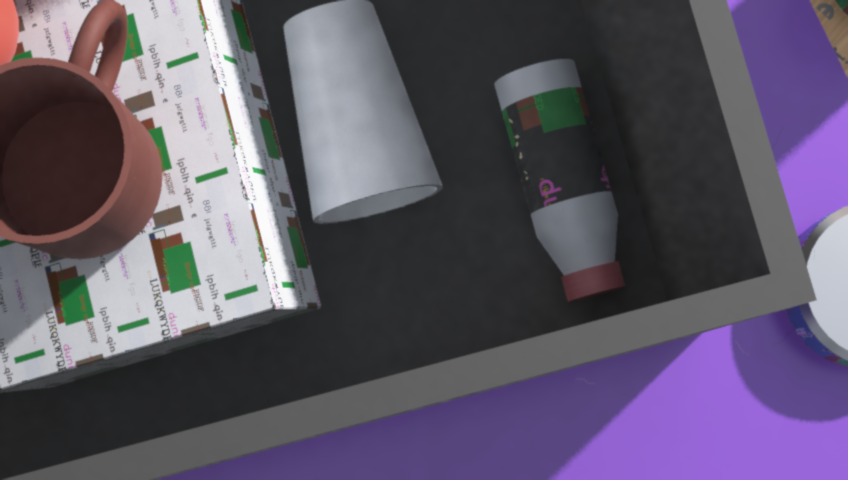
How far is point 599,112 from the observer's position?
0.764m

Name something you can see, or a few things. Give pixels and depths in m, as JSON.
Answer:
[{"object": "cup", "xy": [354, 115], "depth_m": 0.699}, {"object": "bottle", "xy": [563, 174], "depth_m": 0.716}]

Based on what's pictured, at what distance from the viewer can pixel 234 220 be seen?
65.6cm

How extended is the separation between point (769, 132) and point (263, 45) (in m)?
0.274

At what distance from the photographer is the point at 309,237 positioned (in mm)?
756

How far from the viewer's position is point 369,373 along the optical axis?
747 millimetres

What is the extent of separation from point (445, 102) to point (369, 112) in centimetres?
7.5

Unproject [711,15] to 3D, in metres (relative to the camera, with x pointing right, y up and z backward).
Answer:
(0.110, 0.086, -0.547)

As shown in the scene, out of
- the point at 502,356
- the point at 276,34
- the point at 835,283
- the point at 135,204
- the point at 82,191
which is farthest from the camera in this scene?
the point at 276,34

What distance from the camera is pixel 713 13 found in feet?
1.795

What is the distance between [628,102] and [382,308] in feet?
0.544

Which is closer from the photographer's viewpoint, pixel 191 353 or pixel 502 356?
pixel 502 356

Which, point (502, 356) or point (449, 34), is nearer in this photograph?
point (502, 356)

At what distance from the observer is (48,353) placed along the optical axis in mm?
678

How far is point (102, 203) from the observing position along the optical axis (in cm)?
66.0

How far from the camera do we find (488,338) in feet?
2.458

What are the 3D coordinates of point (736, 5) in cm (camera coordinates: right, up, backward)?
(16.8, 12.6, -77.4)

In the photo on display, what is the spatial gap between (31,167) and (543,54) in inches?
10.82
